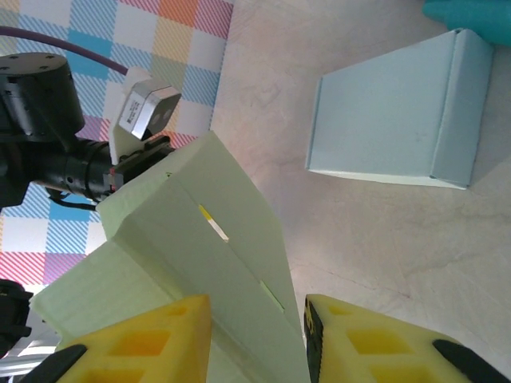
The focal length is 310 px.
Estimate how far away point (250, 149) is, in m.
0.573
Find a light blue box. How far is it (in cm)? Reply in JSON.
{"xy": [392, 120], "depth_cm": 24.9}
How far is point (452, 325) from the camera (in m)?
0.230
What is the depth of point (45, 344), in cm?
44.8
